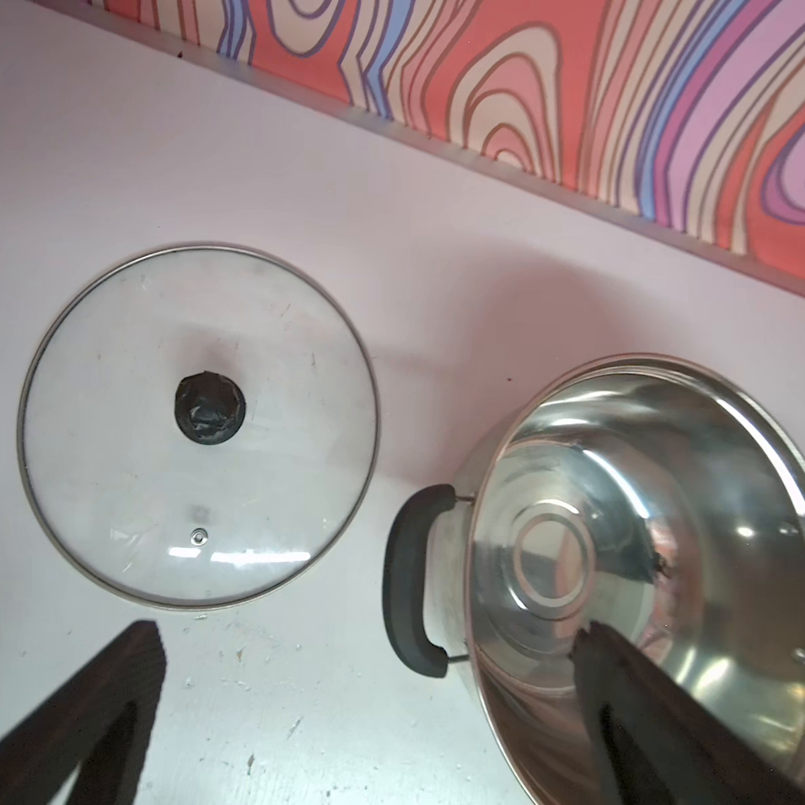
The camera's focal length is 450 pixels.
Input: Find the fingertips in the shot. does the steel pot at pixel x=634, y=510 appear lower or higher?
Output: higher
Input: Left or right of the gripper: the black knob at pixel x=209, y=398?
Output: left
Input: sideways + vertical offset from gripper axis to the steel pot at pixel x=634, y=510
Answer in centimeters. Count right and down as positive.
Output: (22.6, 16.8)
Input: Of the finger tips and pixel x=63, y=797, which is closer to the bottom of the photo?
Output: pixel x=63, y=797
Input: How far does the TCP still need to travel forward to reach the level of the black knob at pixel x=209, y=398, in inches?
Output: 7.5
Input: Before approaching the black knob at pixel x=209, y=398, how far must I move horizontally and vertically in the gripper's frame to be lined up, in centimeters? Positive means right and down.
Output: (-10.1, 4.1)
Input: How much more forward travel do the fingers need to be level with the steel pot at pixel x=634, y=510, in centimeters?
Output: 24.1
